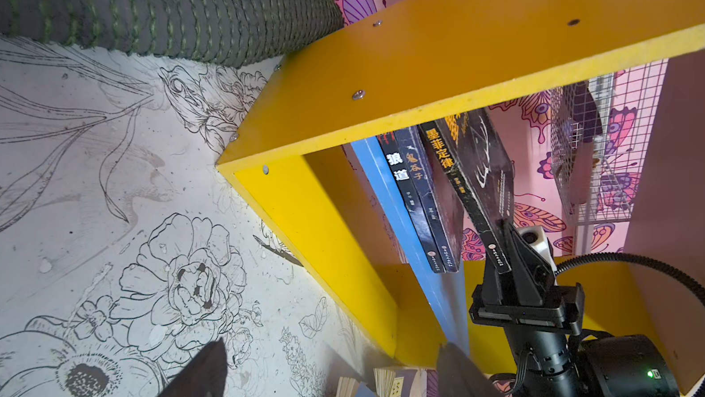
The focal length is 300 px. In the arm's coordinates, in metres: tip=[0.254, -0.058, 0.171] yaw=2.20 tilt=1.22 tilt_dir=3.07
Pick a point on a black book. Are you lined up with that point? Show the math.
Black book: at (461, 136)
Where the gripper would land if lowered straight down: (71, 336)
Offset right in the image ≈ 0.181 m
Offset up in the image ≈ 0.150 m
Image right, in the arm's axes = (cos(yaw), sin(yaw)) = (cos(2.20), sin(2.20)) = (-0.589, 0.808)
Image up, in the arm's axes = (-sin(yaw), cos(yaw)) = (-0.808, -0.589)
Move = offset right × image right + offset up × image up = 0.181 × (-0.589, 0.808) + 0.150 × (-0.808, -0.589) = (-0.228, 0.058) m
New position = tip + move = (0.254, -0.058) + (-0.228, 0.058) = (0.026, 0.000) m
Distance to move = √((-0.228)² + 0.058²) = 0.235 m
Lined up (within 0.02 m)? 0.235 ≥ 0.02, so no
